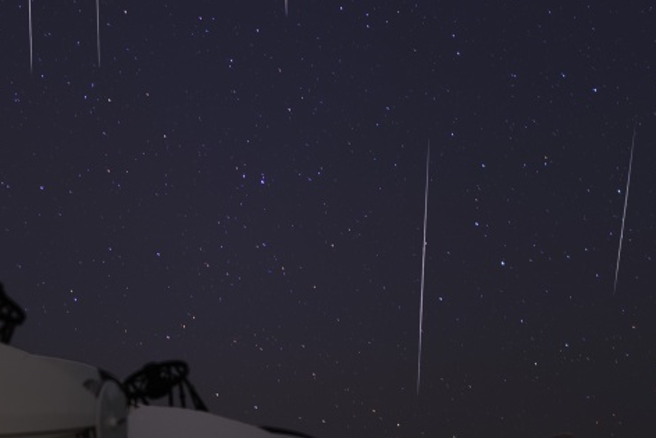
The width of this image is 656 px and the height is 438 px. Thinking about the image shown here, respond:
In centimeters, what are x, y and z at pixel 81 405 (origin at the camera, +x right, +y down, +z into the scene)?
(-295, 223, 2135)

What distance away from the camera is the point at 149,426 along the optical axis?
2583 cm

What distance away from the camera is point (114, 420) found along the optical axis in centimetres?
2201

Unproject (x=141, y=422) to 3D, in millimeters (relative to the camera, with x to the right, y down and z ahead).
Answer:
(-2703, 2938, 25891)

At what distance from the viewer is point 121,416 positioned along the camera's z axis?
22.3 m

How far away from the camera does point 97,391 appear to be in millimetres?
21678

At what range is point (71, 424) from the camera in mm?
21248

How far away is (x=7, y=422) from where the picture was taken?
20.9m

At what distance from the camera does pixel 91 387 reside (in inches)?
850

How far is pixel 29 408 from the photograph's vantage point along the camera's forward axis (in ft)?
68.9

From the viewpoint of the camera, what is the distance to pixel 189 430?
2596cm

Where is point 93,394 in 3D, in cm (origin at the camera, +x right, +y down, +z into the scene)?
(-283, 212, 2158)
